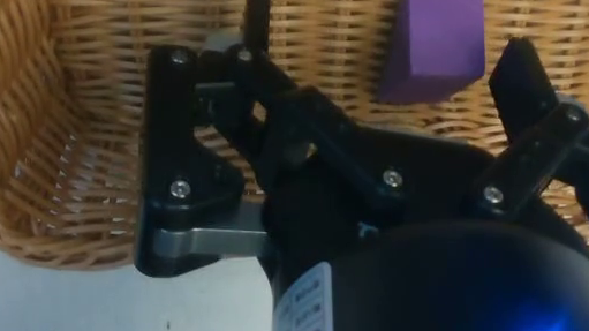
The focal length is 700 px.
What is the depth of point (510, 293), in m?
0.11
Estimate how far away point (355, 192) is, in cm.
14.4
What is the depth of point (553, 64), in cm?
29.4
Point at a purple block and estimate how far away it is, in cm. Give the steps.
Pixel: (438, 50)
Opposite edges: (393, 33), (483, 33)
Apparent span = 483 - 393 = 90 px
Actual span ~ 3.2 cm
Distance = focal length * actual span / apparent span = 700 * 3.2 / 90 = 24.9 cm
